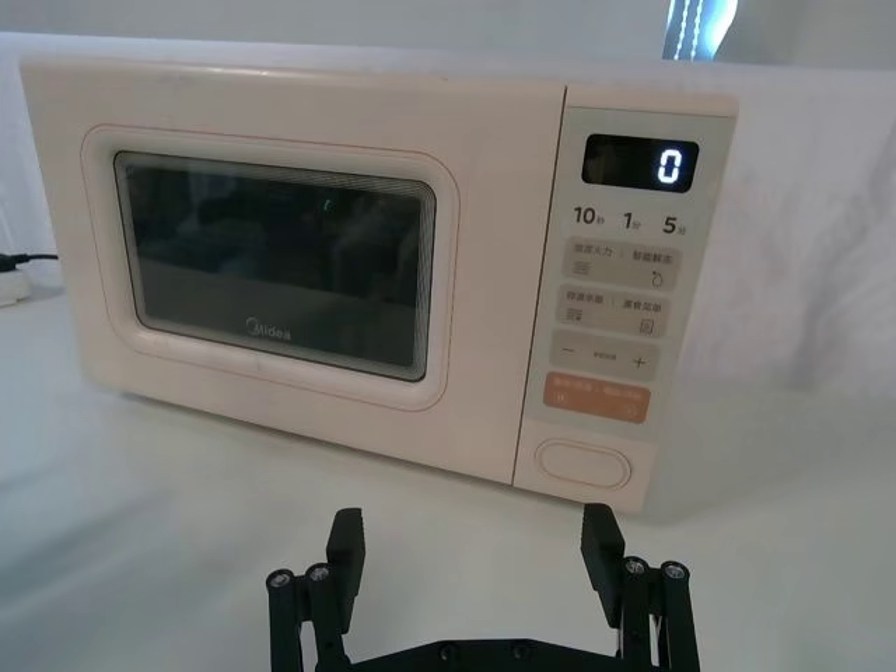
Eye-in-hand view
What is the length of the button at its widest or tallest, whichever is longer in mm? Spell it out.

Fifty-five millimetres.

I want to know how far the button is from the camera. In mm, please. Spell it out.

Three hundred thirty-one millimetres.

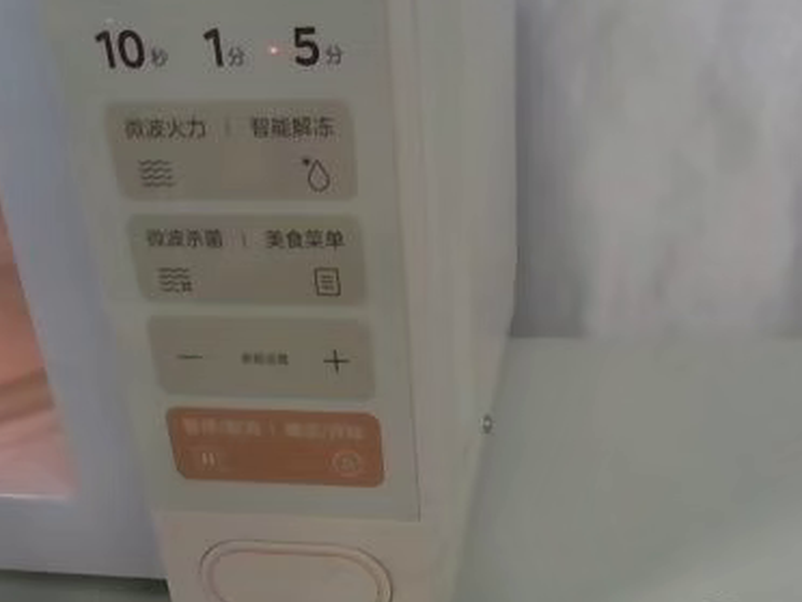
What is the length of the orange key at its widest or tallest, whichever is longer in mm? Spell it out.

Fifty-seven millimetres.

I want to know how far the orange key is from the camera. In mm, please. Spell it out.

Two hundred twenty-five millimetres.

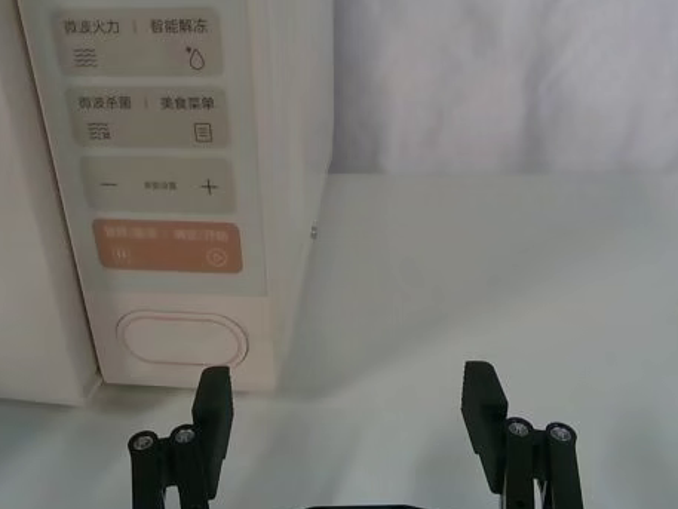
I want to know how far the orange key is from the camera. In mm, please. Spell it out.

Two hundred twenty-five millimetres.

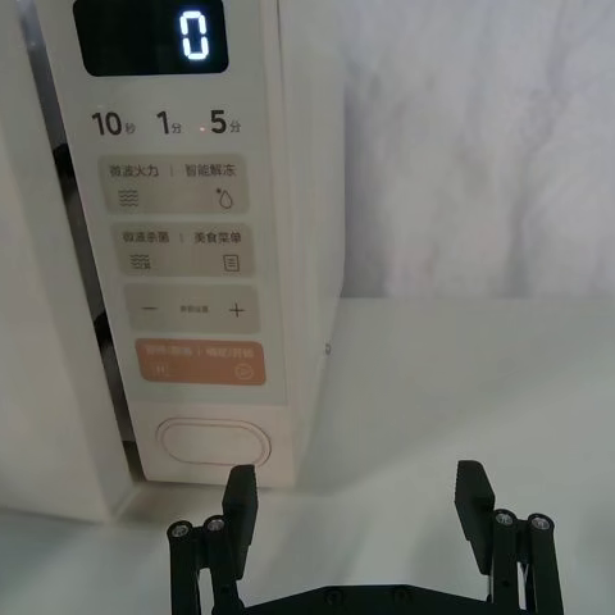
I want to know how far the button is from the camera. In mm, please. Spell it out.

Two hundred forty-three millimetres.

